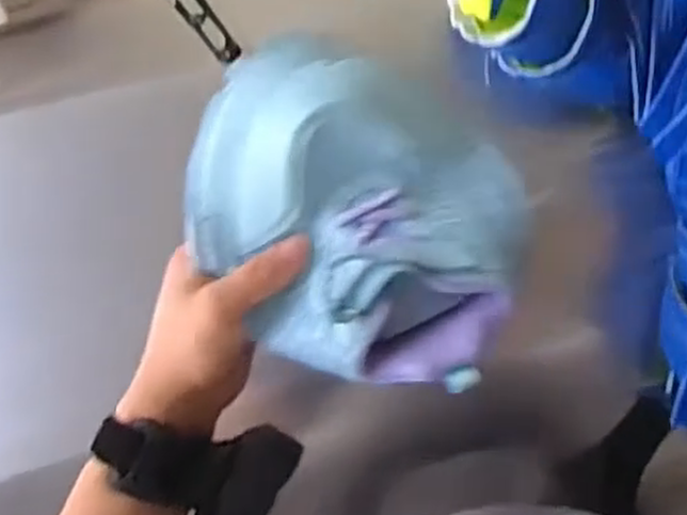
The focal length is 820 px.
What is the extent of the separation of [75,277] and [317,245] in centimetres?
145.8

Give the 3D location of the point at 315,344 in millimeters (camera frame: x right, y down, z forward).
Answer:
(-13, 44, 434)

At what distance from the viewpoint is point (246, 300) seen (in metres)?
0.438

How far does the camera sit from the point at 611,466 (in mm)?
562

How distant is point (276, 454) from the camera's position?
456 mm

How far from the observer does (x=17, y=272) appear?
5.649 feet

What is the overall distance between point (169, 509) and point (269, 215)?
0.515 ft

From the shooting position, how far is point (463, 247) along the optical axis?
429 mm

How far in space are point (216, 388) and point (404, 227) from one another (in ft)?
0.426

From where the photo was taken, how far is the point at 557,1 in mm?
499

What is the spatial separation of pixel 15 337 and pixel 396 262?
1503 mm

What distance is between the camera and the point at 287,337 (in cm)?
44.3

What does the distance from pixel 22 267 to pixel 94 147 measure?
27.0 centimetres

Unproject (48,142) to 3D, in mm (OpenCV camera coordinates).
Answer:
(-567, -230, 1681)

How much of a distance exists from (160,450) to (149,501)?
0.081ft

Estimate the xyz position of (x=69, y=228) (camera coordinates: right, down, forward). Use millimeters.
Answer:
(-548, -65, 1767)

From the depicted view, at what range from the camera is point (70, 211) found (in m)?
1.758

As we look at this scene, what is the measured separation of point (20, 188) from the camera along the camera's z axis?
166.9 centimetres
